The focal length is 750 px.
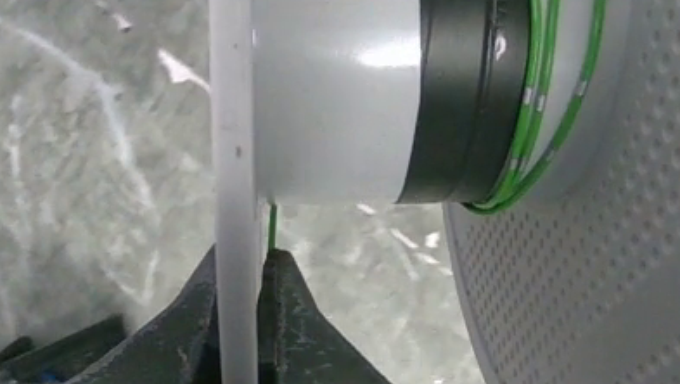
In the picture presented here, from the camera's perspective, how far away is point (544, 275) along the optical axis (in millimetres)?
150

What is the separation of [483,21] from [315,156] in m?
0.035

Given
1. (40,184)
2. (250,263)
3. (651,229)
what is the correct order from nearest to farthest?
(250,263) < (651,229) < (40,184)

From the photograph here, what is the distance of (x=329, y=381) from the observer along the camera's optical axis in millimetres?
83

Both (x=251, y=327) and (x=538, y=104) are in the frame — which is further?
(x=538, y=104)

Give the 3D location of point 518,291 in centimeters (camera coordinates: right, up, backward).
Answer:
(3.7, -2.1, -16.1)

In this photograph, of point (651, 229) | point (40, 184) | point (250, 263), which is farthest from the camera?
point (40, 184)

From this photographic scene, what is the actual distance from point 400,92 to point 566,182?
0.123ft

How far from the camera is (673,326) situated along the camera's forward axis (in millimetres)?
113

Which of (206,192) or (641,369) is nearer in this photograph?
(641,369)

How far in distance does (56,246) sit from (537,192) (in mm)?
301

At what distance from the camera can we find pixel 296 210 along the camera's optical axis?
0.398 metres

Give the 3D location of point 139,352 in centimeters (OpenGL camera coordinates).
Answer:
(-2.5, -2.0, -9.1)

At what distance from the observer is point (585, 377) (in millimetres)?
135

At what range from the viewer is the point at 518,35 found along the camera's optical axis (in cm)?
12.2

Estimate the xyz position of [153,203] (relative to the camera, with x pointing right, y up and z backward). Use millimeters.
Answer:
(-98, -6, -386)

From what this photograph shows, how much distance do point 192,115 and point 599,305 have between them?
0.290 m

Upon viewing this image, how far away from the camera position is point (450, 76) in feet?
0.401

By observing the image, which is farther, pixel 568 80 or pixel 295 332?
pixel 568 80

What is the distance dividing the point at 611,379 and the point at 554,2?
0.063 meters

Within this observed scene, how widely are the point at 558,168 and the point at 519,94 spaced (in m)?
0.018

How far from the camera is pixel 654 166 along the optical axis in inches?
4.58

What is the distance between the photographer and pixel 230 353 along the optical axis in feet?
0.278
